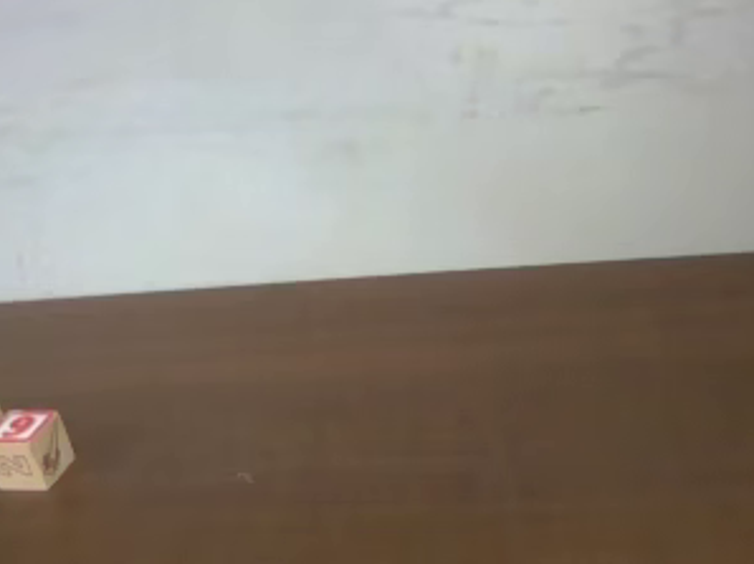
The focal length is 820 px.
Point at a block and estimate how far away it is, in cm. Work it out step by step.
Position in the image: (29, 448)
Edge pixels: (27, 410), (27, 489)
Size in pixels = 489 - 410 = 79 px
Real size ~ 4.1 cm
Distance = focal length * real size / size in pixels = 820 * 4.1 / 79 = 42.6 cm
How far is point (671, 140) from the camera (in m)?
0.580
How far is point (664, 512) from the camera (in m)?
0.374
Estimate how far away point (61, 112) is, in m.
0.576
